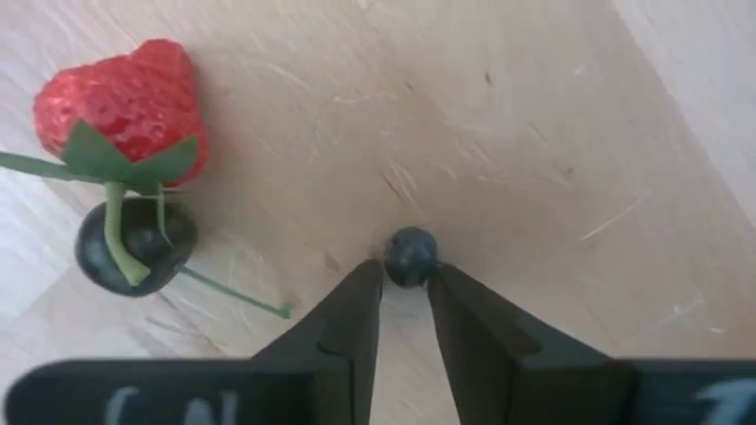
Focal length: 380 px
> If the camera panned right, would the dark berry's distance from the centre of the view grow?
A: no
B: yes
B
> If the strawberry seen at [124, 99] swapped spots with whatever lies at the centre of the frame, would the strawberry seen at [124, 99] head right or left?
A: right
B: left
A
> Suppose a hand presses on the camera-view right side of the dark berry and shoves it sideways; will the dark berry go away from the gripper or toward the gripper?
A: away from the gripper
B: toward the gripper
A
